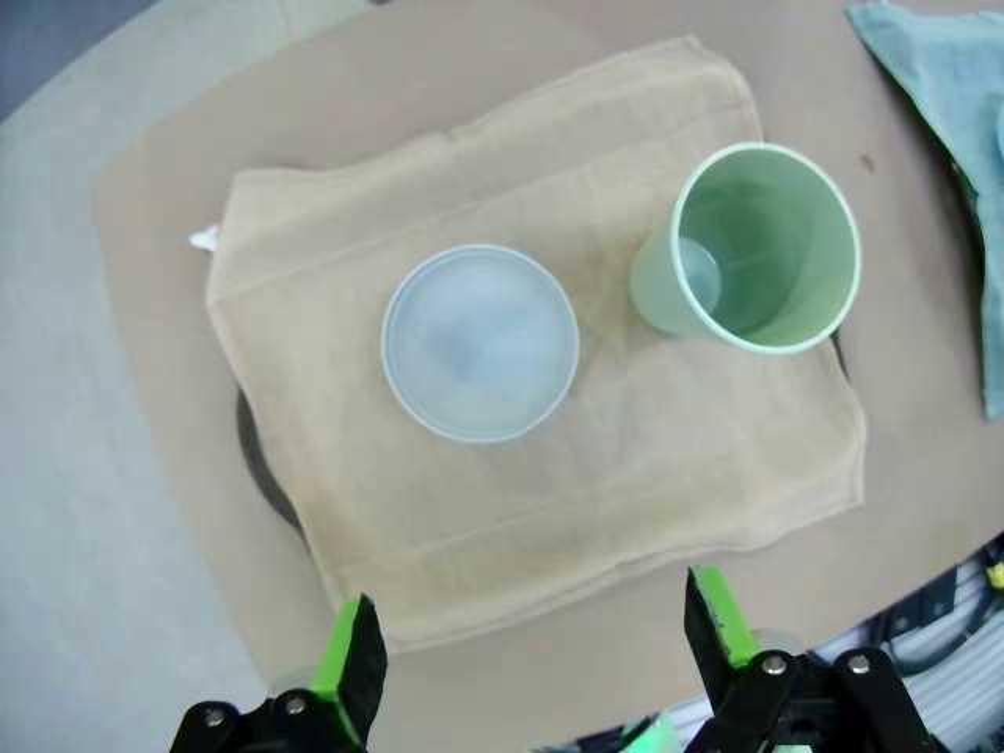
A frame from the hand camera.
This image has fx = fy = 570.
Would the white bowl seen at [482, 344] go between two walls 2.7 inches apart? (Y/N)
N
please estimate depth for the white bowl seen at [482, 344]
around 0.351 metres
